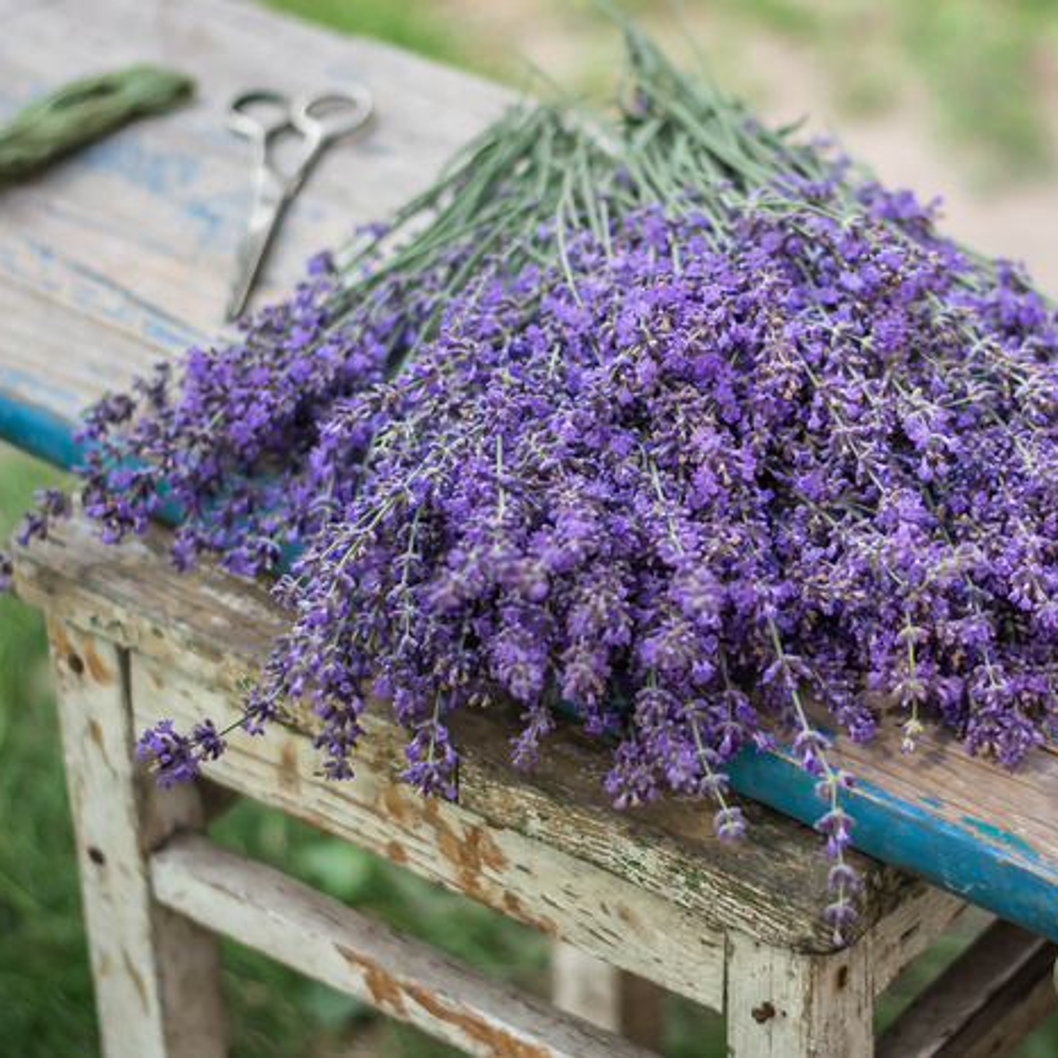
Physically, the weathered wood plank at [489, 775] is about 13.3 inches in length.
Seen from the camera, the scissors at [289, 169] lies at a depth of 42.3 inches.
The estimated depth of the scissors blade at [257, 239] from the camera is 39.5 inches.
In reality, the scissors blade at [257, 239] is 0.6 inches wide.
